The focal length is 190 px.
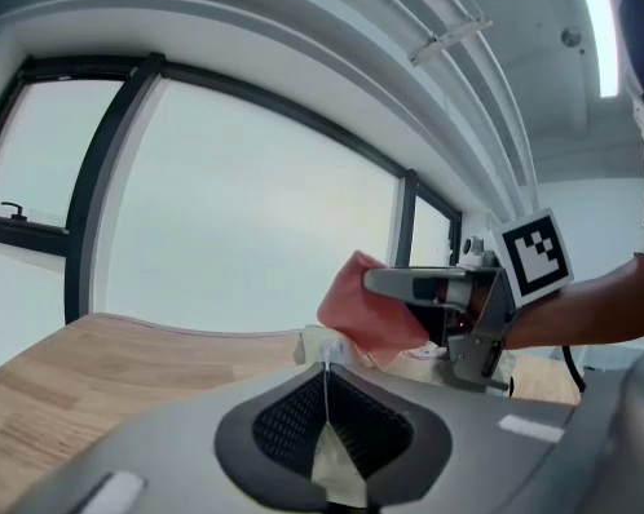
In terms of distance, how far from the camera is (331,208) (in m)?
1.072

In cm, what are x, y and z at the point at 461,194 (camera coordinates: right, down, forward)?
(114.8, -53.4, 138.9)

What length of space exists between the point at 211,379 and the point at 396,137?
1295 millimetres

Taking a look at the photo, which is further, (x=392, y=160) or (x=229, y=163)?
(x=392, y=160)

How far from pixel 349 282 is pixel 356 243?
971 mm

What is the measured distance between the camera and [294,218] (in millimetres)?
964

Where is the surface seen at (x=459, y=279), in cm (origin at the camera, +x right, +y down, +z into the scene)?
(12.2, 1.9, 15.1)

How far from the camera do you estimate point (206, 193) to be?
2.483 feet

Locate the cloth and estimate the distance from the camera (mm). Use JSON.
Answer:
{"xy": [358, 305], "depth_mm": 211}

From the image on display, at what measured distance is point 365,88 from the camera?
0.727m

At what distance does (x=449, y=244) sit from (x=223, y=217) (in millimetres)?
1881

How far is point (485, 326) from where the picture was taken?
132 millimetres

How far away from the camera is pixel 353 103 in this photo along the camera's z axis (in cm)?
81.2

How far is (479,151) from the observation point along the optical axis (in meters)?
1.105

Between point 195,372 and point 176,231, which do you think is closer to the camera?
point 195,372

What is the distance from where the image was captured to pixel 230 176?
0.806m

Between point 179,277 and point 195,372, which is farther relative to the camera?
point 179,277

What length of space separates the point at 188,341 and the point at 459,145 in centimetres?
178.6
